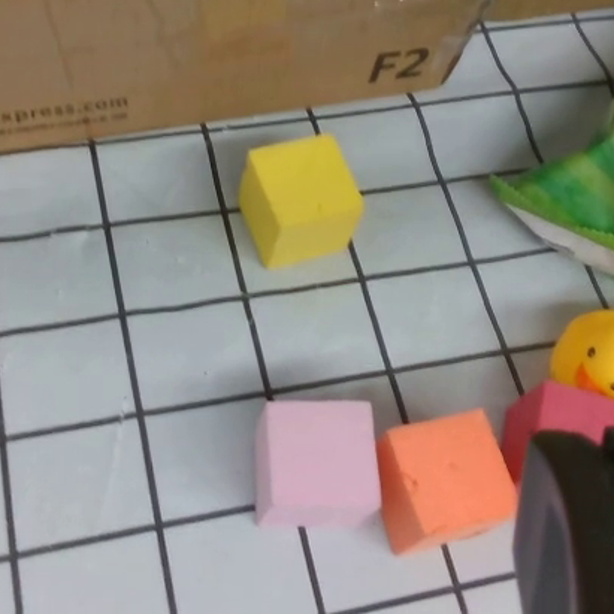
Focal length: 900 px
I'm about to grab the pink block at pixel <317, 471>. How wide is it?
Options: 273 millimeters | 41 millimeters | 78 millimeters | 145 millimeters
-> 41 millimeters
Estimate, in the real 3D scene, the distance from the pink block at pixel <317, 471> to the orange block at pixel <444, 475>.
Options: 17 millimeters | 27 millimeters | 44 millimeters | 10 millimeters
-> 44 millimeters
